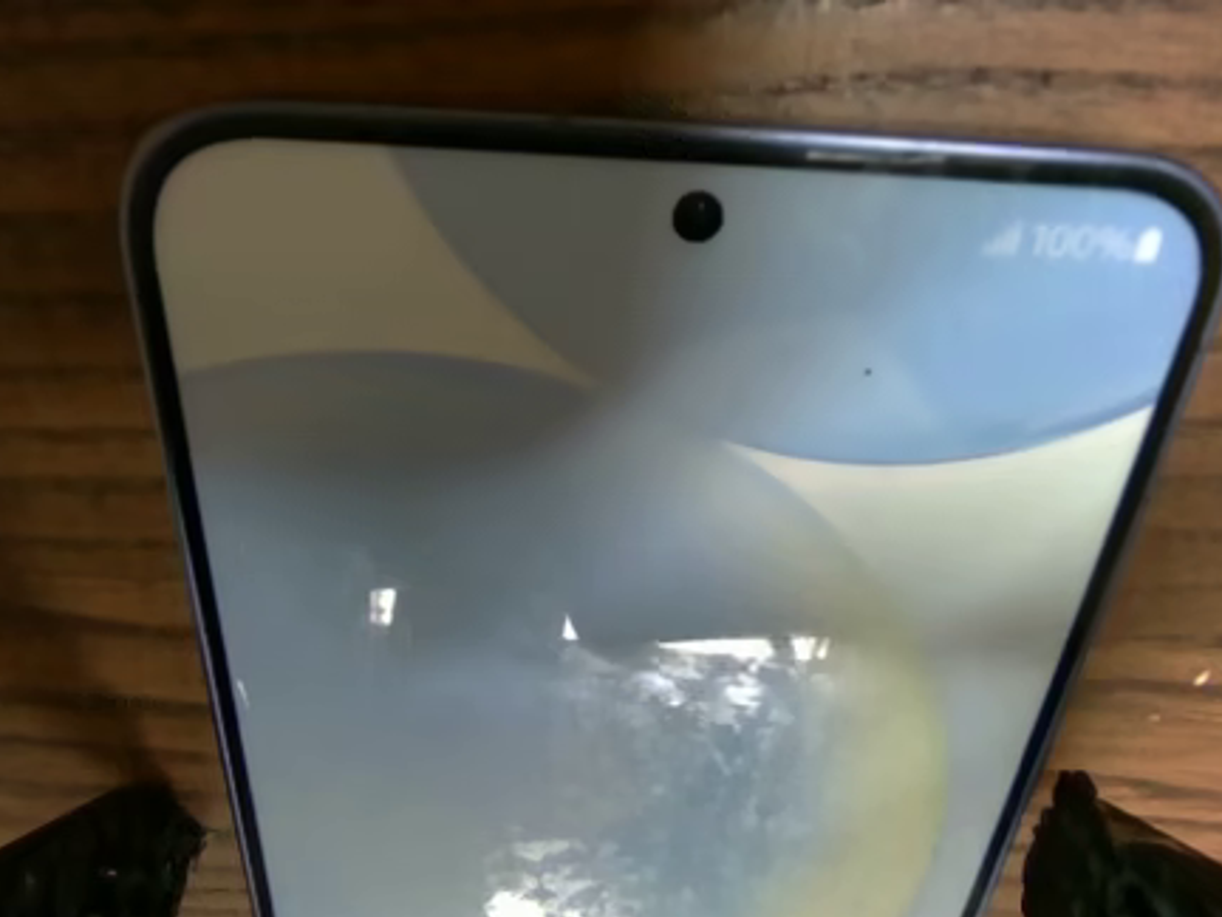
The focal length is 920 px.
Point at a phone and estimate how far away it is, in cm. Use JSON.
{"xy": [666, 411], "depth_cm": 7.0}
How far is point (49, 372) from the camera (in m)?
0.072
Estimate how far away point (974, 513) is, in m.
0.074
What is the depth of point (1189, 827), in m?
0.106
